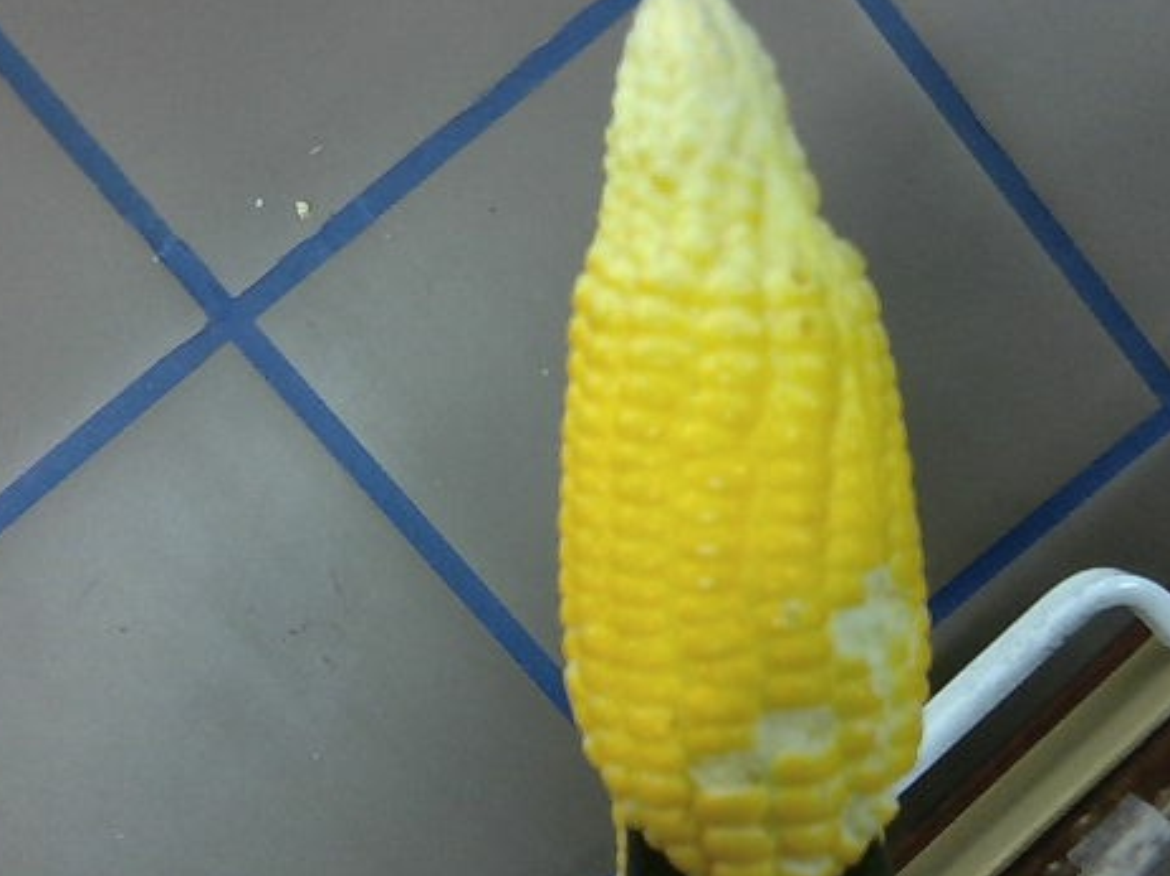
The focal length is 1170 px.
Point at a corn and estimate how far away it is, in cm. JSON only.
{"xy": [741, 581], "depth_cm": 12.3}
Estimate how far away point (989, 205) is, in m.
0.42
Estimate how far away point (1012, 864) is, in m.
0.27
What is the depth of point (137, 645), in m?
0.41
